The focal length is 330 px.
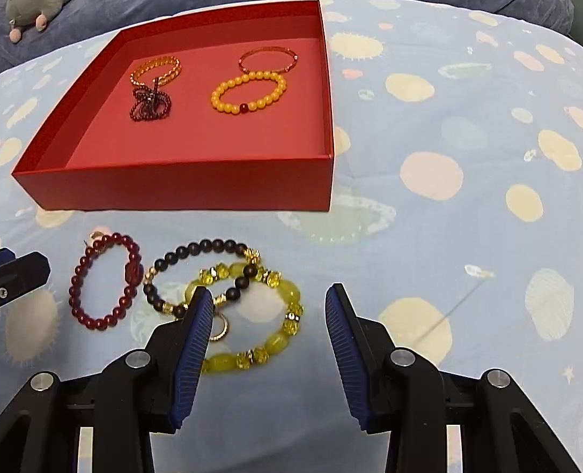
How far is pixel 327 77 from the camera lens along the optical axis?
0.206 m

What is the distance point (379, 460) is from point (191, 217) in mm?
186

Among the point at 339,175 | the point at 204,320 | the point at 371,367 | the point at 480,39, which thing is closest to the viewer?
the point at 371,367

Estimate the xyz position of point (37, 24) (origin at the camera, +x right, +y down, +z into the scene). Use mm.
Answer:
(-813, -677, 669)

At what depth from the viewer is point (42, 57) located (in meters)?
0.432

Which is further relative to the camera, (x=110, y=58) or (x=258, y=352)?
(x=110, y=58)

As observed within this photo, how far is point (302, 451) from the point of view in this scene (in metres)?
0.140

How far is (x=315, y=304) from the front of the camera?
0.180 m

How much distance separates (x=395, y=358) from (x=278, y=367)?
9.7cm

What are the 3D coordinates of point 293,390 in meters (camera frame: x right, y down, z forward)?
(0.002, 0.079, 0.157)

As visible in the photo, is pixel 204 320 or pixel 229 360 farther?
pixel 229 360

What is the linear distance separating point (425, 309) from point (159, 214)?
0.182 m

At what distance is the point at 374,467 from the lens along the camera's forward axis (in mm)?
132

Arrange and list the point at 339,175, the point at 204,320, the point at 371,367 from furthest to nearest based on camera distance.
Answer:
the point at 339,175 > the point at 204,320 > the point at 371,367

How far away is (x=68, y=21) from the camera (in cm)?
69.9

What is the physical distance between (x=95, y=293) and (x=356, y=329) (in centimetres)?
17.6

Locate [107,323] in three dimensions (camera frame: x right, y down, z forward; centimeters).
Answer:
(-11.2, 5.5, 17.8)

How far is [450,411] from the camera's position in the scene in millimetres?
70

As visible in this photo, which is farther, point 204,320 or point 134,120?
point 134,120

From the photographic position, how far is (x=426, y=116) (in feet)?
0.816

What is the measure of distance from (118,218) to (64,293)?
69 mm

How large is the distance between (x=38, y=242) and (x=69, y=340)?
97 millimetres

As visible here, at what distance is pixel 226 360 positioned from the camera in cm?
16.4
